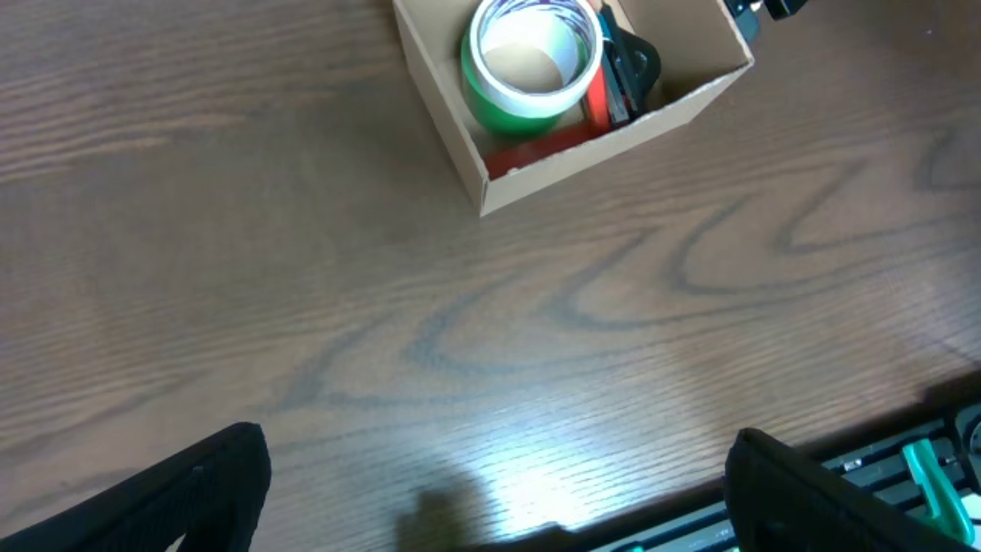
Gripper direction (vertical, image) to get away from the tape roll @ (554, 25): down.
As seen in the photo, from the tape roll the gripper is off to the left.
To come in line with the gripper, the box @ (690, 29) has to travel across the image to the left.
